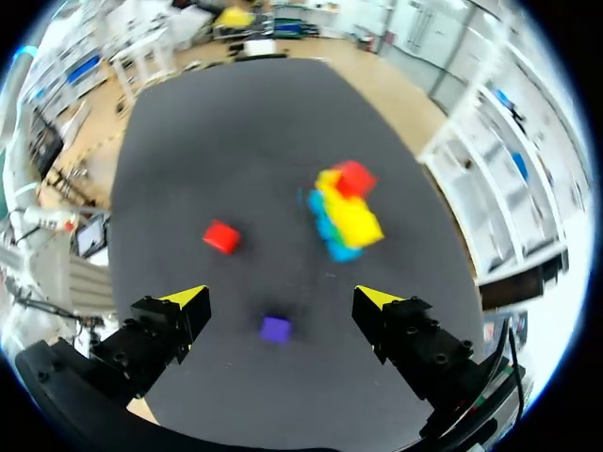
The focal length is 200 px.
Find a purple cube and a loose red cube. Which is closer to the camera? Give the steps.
Purple cube: pixel (275, 328), depth ~ 20.7 cm
Loose red cube: pixel (221, 236), depth ~ 24.5 cm
Comparison: 20.7 < 24.5
Closer: purple cube
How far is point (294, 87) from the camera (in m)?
0.448
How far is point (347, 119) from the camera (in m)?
0.414
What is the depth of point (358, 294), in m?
0.105
